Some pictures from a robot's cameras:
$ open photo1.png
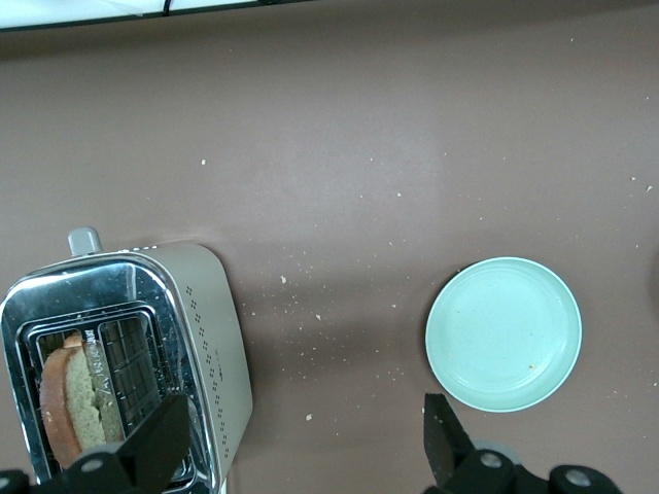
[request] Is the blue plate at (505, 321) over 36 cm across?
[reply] No
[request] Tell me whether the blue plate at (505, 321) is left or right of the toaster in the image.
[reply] Right
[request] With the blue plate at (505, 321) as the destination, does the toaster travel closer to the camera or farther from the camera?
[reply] Farther
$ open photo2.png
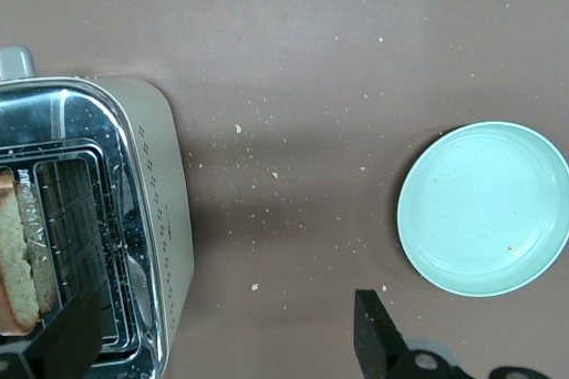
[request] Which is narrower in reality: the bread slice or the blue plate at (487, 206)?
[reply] The bread slice
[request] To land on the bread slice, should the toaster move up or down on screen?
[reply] Down
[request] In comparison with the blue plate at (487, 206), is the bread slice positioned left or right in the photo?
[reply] Left
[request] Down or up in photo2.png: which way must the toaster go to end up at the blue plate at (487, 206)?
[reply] Down
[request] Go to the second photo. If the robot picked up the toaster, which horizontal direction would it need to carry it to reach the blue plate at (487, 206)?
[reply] Right
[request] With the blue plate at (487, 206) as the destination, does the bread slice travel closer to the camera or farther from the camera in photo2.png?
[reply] Farther
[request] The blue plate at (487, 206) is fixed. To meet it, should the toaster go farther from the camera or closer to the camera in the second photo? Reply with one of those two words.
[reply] Farther
